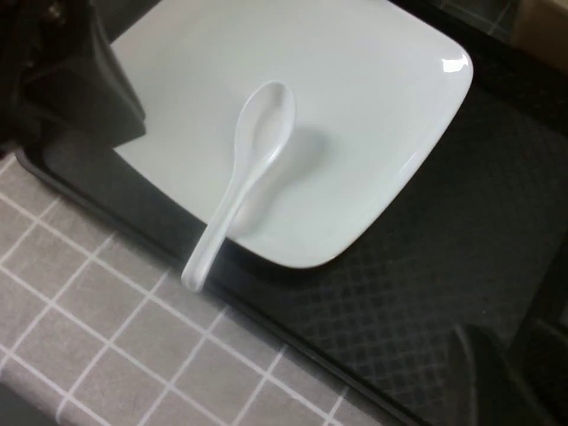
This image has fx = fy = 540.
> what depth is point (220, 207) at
367 mm
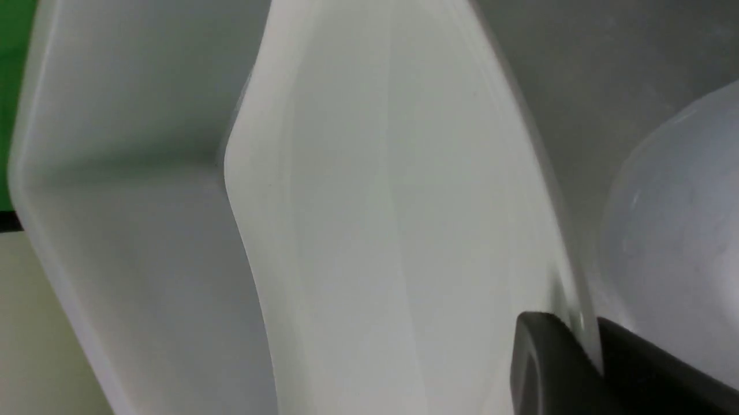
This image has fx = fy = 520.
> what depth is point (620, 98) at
256 mm
